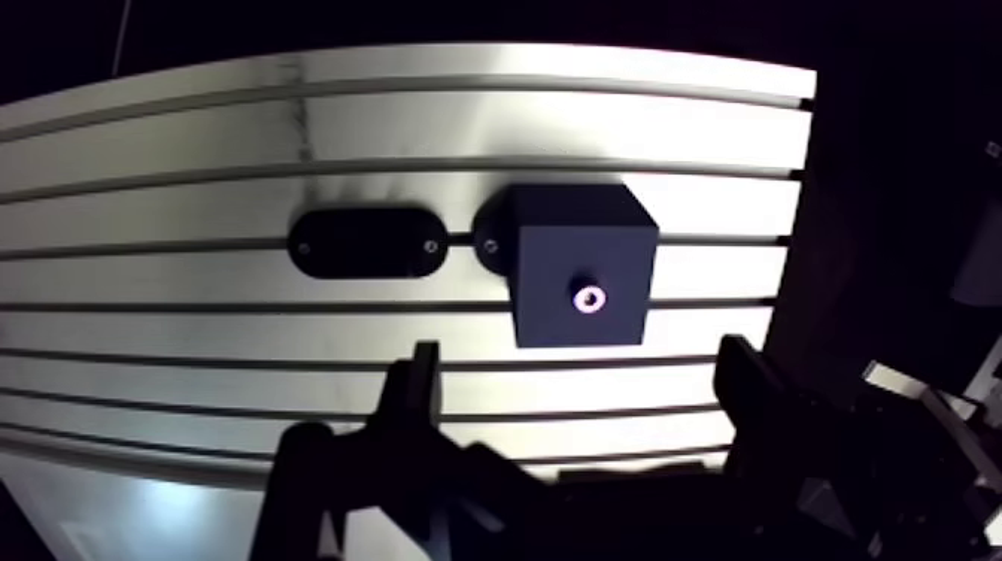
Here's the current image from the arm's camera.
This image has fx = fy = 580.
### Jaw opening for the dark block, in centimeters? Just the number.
7.5

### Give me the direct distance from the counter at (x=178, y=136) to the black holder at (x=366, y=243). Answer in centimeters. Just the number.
14.7

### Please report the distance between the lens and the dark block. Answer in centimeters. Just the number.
29.5

